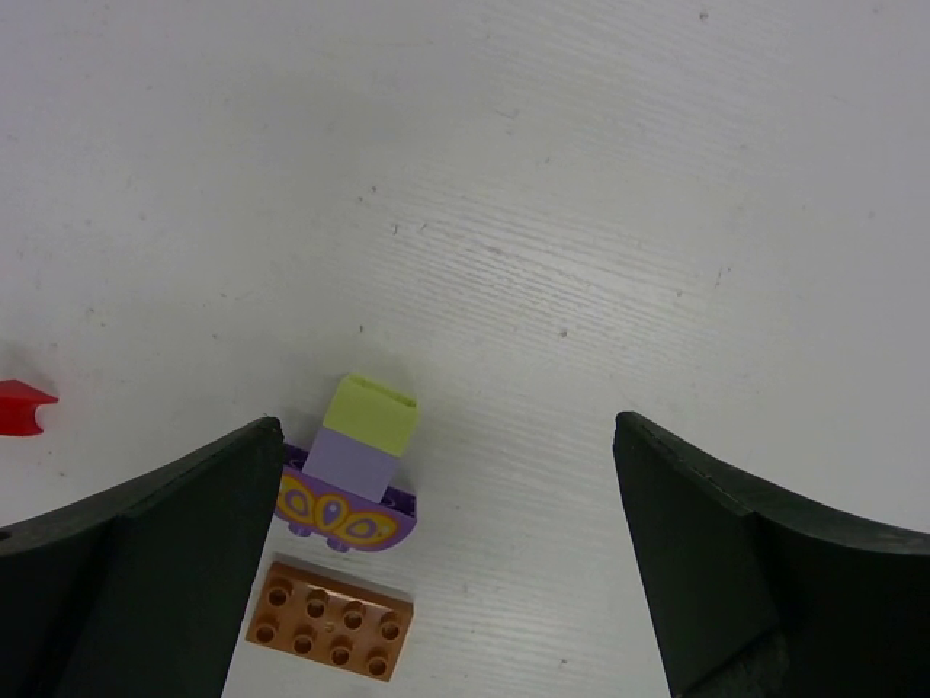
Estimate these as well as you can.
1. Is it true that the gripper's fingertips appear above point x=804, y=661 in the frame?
Yes.
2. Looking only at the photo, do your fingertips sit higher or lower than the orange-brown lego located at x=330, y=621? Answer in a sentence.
The fingertips are higher in the photo.
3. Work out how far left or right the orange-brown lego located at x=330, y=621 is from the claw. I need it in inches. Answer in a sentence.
The lateral shift required before the jaws line up with the orange-brown lego located at x=330, y=621 is 2.0 in to the left.
